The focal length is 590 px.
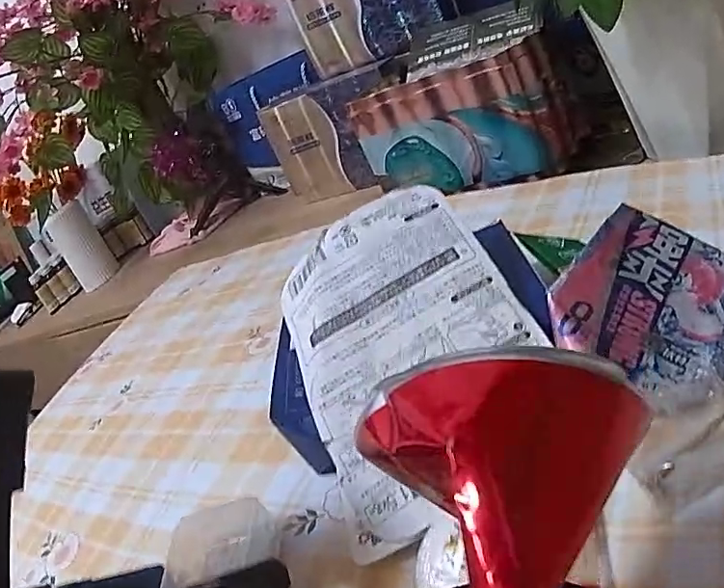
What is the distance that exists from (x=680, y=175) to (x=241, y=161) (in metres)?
0.833

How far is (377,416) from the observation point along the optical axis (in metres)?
0.107

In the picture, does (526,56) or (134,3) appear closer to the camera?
(526,56)

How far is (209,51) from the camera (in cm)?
106.6

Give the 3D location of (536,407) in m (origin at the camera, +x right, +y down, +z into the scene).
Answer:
(0.028, 0.018, 0.091)

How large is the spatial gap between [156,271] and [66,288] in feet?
1.381

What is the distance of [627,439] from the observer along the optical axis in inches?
3.65

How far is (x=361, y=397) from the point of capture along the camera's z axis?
266mm

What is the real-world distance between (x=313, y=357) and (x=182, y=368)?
0.861 feet

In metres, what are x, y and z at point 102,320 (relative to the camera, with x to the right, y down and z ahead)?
(-0.493, 0.030, 1.048)

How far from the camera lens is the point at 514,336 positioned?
0.254 metres

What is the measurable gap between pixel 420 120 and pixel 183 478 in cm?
39.7

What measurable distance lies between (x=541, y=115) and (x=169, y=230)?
2.811ft

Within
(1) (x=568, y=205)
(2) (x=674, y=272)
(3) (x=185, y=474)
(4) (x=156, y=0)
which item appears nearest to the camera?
(2) (x=674, y=272)

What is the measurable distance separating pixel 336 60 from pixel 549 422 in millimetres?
793

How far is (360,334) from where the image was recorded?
11.10 inches

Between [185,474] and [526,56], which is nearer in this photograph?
[185,474]

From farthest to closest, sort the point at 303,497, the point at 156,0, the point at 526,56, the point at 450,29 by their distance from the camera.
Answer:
the point at 156,0, the point at 450,29, the point at 526,56, the point at 303,497

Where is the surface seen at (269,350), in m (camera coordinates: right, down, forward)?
(-0.072, 0.041, 0.455)

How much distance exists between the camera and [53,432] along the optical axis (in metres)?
0.550

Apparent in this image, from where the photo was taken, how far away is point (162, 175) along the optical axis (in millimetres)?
1094

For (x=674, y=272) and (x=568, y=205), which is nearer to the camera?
(x=674, y=272)

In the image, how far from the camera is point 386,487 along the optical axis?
0.770 ft
